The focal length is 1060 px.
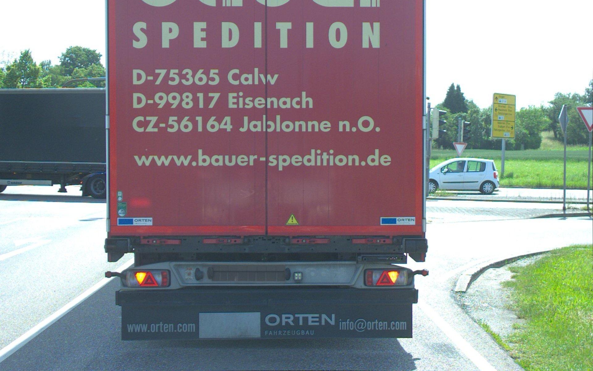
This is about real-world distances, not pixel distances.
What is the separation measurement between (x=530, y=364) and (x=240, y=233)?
2.51 m

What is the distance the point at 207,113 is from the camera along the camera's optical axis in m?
8.45

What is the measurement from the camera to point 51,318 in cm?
1018

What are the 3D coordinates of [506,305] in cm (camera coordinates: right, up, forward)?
(239, -139, 1198)

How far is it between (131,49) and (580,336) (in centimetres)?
458

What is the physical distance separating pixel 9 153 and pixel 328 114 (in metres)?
32.9

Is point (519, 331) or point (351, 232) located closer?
point (351, 232)

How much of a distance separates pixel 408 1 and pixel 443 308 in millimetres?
4021

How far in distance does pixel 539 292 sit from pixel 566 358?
457cm

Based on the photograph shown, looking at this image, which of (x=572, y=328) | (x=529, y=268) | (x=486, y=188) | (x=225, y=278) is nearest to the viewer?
(x=225, y=278)

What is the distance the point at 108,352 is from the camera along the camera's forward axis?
27.3 ft

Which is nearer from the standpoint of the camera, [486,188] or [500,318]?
[500,318]

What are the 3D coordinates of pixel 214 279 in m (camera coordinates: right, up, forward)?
(-0.80, -0.97, 10.62)

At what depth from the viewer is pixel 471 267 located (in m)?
15.5

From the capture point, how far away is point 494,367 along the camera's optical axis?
7989mm

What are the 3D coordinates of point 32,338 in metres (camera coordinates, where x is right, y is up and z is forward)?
(-2.23, -1.33, 9.01)

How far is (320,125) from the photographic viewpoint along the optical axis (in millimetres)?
8453

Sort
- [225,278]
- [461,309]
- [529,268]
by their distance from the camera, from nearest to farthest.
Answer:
1. [225,278]
2. [461,309]
3. [529,268]

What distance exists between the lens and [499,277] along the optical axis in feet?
47.5

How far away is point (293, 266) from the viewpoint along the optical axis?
10.6 m

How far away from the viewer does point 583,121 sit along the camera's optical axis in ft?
102

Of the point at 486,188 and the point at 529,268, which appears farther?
the point at 486,188

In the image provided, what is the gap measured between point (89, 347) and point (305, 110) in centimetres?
259
